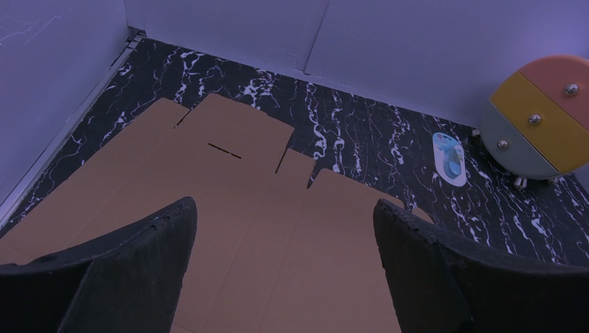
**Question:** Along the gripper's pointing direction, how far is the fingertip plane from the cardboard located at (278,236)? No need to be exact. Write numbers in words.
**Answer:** Twelve centimetres

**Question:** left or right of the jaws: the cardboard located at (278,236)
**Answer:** Left

